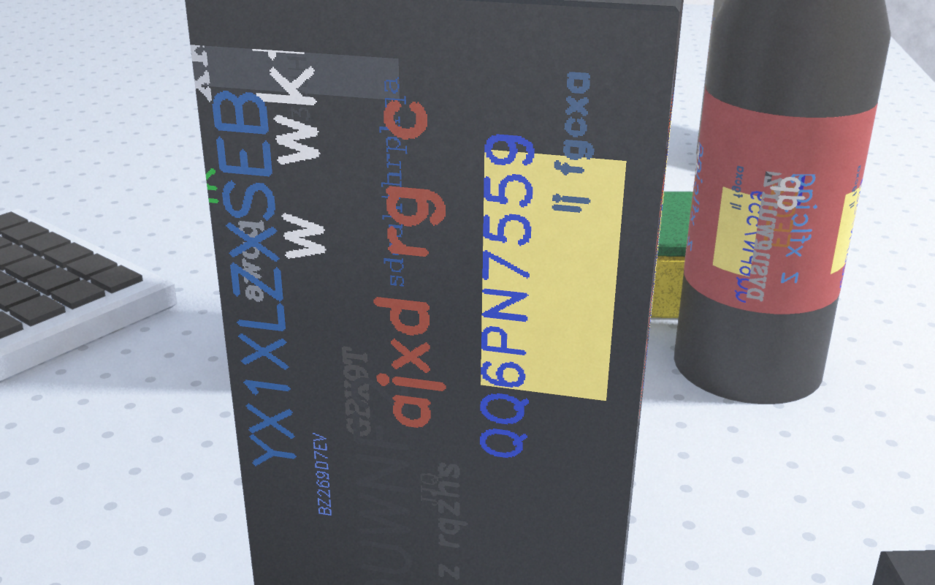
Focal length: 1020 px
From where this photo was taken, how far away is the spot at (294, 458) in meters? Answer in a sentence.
The spot at (294, 458) lies at roughly 0.234 meters from the camera.

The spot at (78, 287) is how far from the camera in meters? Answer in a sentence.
In this image, the depth of the spot at (78, 287) is roughly 0.441 meters.

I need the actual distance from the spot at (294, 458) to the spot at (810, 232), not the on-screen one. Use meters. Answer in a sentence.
Going straight from the spot at (294, 458) to the spot at (810, 232) covers 0.215 meters.

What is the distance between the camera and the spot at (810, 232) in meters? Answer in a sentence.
Along the camera's viewing axis, the spot at (810, 232) is 0.362 meters out.

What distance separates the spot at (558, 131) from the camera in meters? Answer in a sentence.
The camera depth at the spot at (558, 131) is 0.185 meters.

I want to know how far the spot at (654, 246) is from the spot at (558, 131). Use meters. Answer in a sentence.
The distance separating the spot at (654, 246) and the spot at (558, 131) is roughly 0.028 meters.

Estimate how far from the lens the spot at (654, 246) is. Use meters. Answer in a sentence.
The spot at (654, 246) sits 0.191 meters from the camera.

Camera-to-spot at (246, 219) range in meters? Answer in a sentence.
The camera is separated from the spot at (246, 219) by 0.208 meters.

